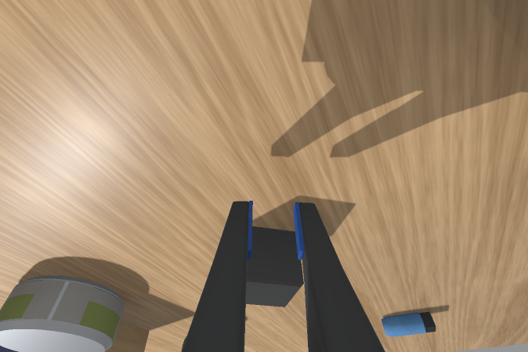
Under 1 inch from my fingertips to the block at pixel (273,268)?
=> no
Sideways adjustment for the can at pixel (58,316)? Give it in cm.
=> left by 14.3 centimeters
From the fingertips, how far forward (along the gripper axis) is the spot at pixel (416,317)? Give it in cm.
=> 0.9 centimeters
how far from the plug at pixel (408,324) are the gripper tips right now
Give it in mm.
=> 233 millimeters
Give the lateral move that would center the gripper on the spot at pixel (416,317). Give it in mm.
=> right by 140 millimeters
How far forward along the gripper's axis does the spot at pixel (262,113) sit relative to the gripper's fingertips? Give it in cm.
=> 1.9 centimeters
